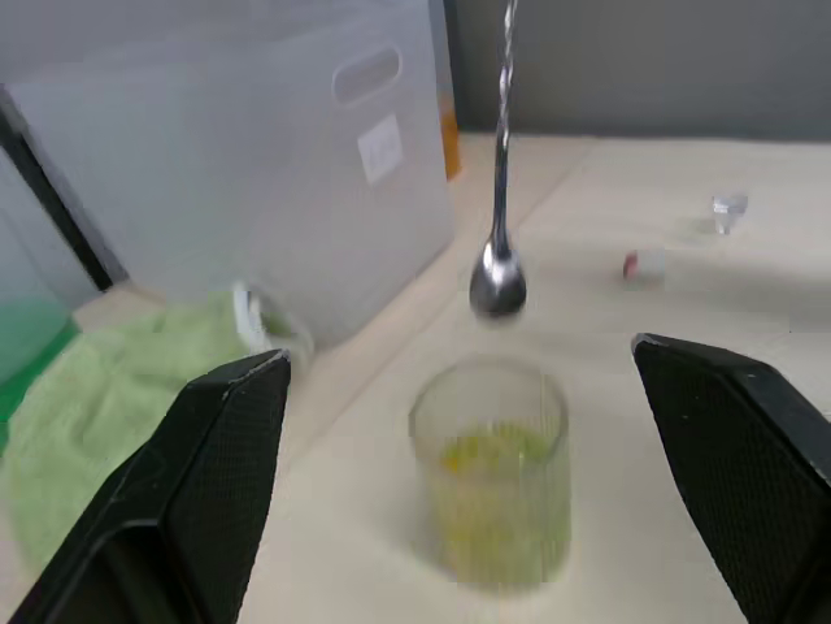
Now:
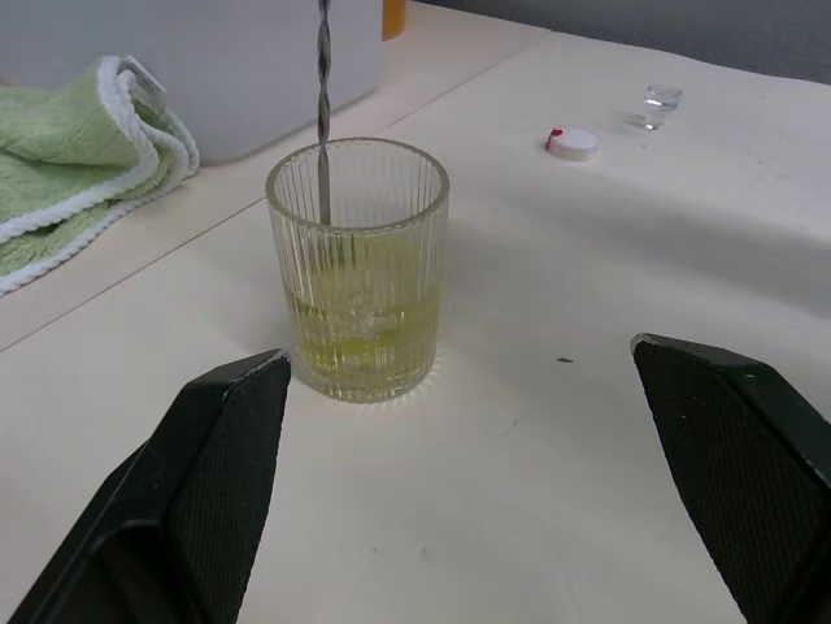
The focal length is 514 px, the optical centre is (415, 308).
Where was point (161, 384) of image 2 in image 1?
[331, 593]
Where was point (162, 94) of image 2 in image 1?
[283, 303]
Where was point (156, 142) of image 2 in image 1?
hidden
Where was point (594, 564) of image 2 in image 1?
out of view
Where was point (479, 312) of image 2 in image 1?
[603, 477]
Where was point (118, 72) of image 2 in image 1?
[249, 301]
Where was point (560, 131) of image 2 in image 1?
[634, 259]
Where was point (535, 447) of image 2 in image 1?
out of view
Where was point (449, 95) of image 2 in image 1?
[519, 232]
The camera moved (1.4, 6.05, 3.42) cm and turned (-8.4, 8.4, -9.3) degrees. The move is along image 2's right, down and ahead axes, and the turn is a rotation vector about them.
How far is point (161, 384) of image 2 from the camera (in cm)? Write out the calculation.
In image 1: (331, 593)
Lens distortion: small
Corrected for the turn = (331, 593) rotated by (8.4, -8.4, 9.3) degrees = (221, 488)
Disparity in y = 488 − 384 = 104 px
Pixels from centre = 488 − 308 = 180 px
Depth = (focal length × move down − pixels from centre × move ahead) ÷ disparity = (514 × 6.05 − 180 × 3.42) ÷ 104 = (3109.7 − 615.6) ÷ 104 = 2494.1 ÷ 104 = 24.0 cm
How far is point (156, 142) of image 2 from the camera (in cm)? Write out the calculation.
In image 1: hidden, so can't triangulate
Depth ≈ 30.5 cm
